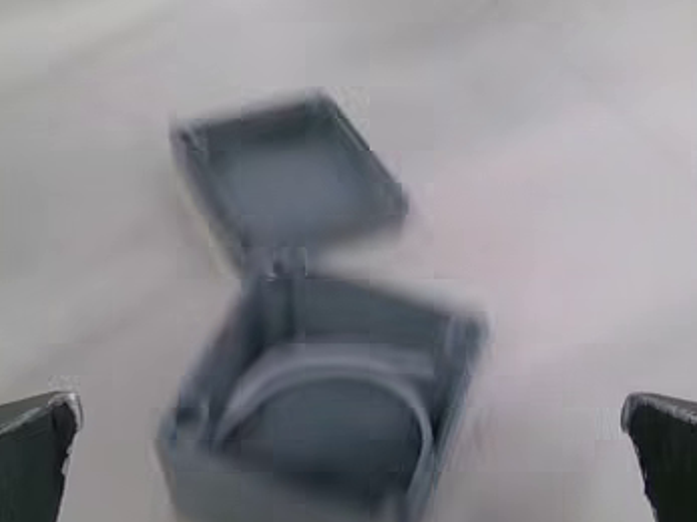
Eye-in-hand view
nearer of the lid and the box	The box
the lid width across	71 millimetres
